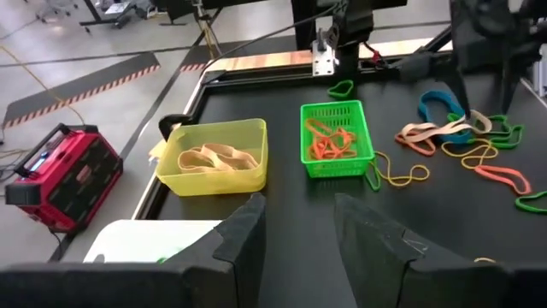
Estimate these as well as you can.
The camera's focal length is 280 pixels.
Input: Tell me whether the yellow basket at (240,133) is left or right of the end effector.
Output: Relative to my fingers, the yellow basket at (240,133) is on my left.
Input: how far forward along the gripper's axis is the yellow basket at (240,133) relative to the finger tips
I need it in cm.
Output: The axial distance from the jaws to the yellow basket at (240,133) is 41.9 cm.
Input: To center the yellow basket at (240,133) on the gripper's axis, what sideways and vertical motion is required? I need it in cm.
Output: The in-plane displacement from the gripper axis to the yellow basket at (240,133) amounts to 8.0 cm left and 8.6 cm down.
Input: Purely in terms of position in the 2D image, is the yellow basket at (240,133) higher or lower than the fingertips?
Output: In the 2D image, the yellow basket at (240,133) appears higher than the fingertips.
